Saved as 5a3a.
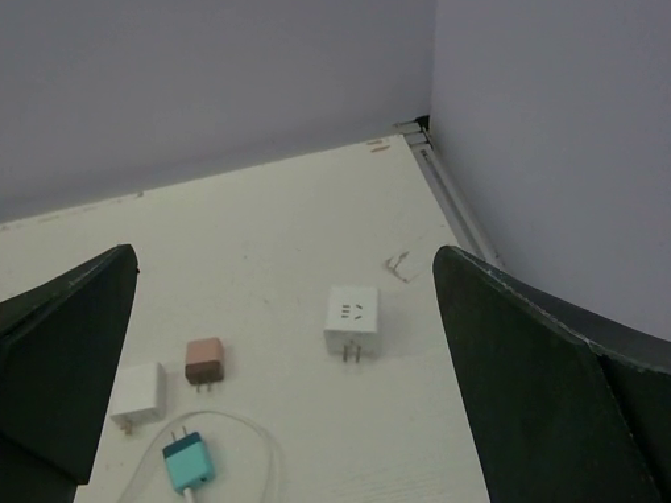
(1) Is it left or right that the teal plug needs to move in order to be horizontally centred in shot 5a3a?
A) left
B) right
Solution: B) right
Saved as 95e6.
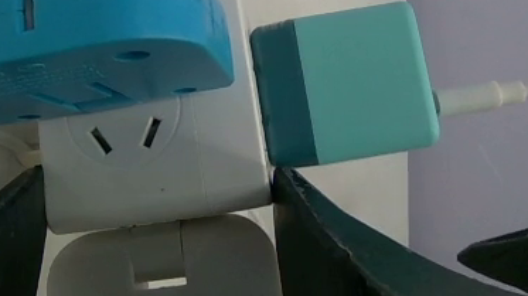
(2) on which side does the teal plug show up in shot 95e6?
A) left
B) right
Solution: B) right
